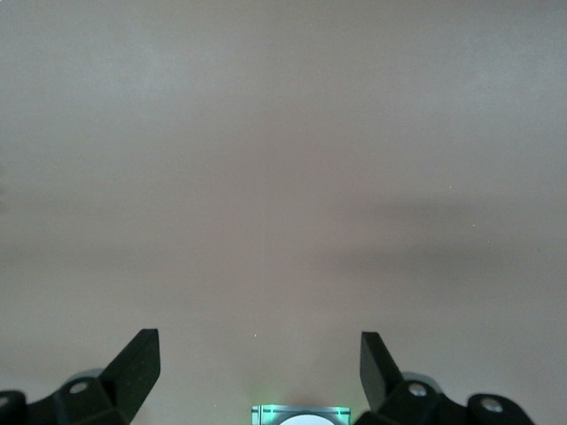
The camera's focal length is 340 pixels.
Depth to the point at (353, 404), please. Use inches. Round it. 26 inches
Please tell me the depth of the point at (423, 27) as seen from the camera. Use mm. 492 millimetres
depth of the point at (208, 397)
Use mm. 650 millimetres
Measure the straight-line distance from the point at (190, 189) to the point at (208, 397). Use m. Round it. 0.40 metres
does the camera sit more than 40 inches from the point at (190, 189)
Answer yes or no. no
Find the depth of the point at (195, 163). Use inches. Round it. 21 inches
